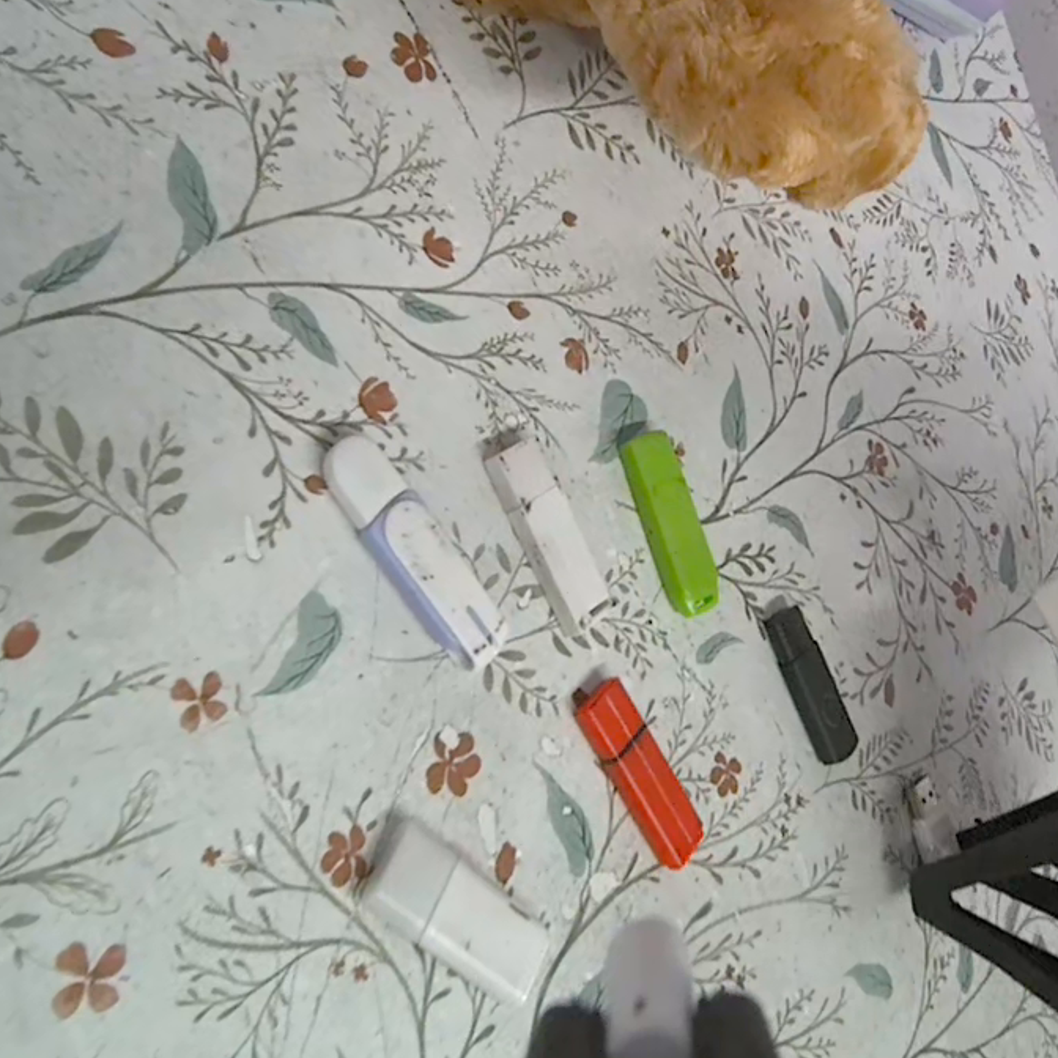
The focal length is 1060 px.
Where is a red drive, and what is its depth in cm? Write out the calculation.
Location: (616, 729)
Opposite edges: (591, 689), (690, 859)
Span in the image = sqrt((690 - 591)^2 + (859 - 689)^2) = 197 px
Real span: about 6.0 cm
Distance = focal length * real span / span in the image = 1060 * 6.0 / 197 = 32.3 cm
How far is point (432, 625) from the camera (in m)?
0.289
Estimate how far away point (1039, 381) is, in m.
0.605
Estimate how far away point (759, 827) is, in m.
0.363
